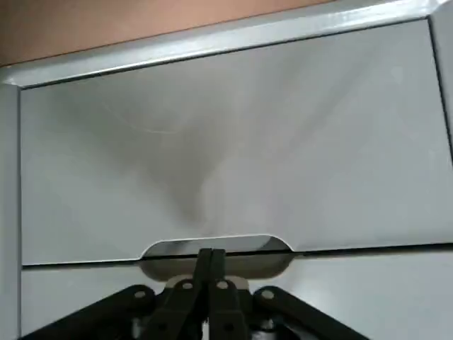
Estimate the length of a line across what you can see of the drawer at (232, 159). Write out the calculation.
Physical span: about 13.0 cm
Edges: (225, 54), (238, 235)
Span in the image = sqrt((238 - 225)^2 + (235 - 54)^2) = 181 px
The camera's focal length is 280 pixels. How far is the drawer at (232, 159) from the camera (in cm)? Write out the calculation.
Depth = focal length * physical span / span in the image = 280 * 13.0 / 181 = 20.1 cm
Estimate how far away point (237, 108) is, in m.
0.20
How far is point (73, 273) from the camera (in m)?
0.21
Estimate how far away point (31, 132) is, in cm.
22.4
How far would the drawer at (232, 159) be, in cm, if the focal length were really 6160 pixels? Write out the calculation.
Depth = focal length * physical span / span in the image = 6160 * 13.0 / 181 = 442.4 cm
